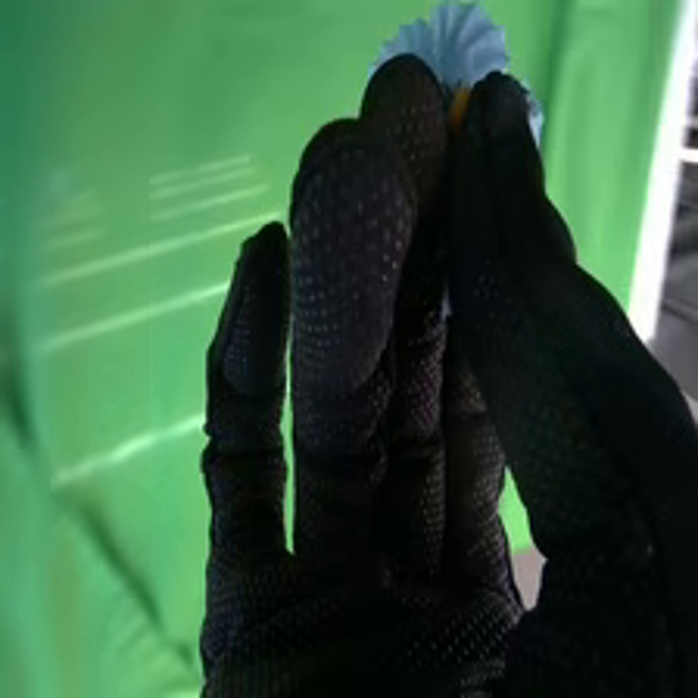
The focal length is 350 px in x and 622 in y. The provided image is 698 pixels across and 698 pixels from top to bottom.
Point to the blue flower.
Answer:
(453, 45)

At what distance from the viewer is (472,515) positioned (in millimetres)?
104
